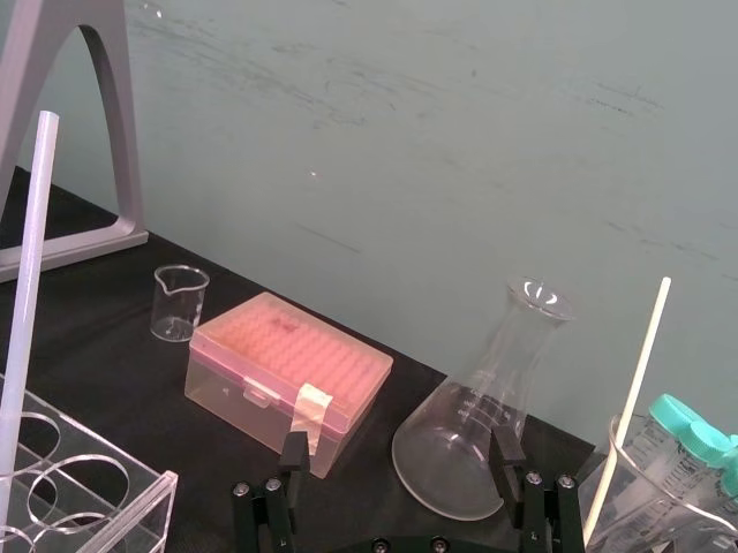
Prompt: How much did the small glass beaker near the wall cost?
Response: I can't tell the beaker's price from a photo.

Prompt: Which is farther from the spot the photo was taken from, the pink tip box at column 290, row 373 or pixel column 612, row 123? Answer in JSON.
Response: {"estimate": "pixel column 612, row 123"}

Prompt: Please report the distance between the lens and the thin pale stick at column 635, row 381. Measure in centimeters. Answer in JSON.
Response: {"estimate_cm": 28.1}

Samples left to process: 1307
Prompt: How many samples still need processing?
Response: 1307 samples

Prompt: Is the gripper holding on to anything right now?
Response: No, it's empty

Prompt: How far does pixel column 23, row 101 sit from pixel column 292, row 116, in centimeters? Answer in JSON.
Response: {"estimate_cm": 40.5}

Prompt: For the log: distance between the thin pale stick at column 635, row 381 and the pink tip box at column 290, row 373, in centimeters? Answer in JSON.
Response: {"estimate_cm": 21.5}

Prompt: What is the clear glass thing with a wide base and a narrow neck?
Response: A conical flask

